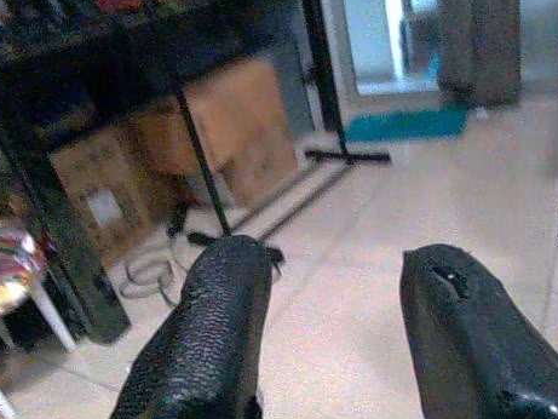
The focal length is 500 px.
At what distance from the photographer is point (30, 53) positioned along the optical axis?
1039 millimetres

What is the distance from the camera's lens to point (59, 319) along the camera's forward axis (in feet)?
3.949

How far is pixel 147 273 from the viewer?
57.75 inches

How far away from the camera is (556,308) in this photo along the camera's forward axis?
0.963 meters

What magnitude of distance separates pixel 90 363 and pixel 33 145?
0.513m

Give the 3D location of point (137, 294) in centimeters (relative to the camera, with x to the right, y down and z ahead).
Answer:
(-38.8, 23.6, 138.2)

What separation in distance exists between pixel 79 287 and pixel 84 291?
0.015 m

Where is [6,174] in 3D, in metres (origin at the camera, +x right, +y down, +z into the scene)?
(-0.560, -0.070, 1.050)

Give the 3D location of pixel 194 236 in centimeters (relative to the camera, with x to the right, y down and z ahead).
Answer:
(-25.6, 8.5, 153.7)

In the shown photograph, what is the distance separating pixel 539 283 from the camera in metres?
1.034

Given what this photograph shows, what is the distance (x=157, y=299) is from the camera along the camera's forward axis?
1.333 m

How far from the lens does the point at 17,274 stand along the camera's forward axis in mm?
1047

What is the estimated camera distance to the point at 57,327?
3.930ft

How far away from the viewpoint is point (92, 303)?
3.858ft

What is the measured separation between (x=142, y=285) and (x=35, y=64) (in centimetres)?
63.9
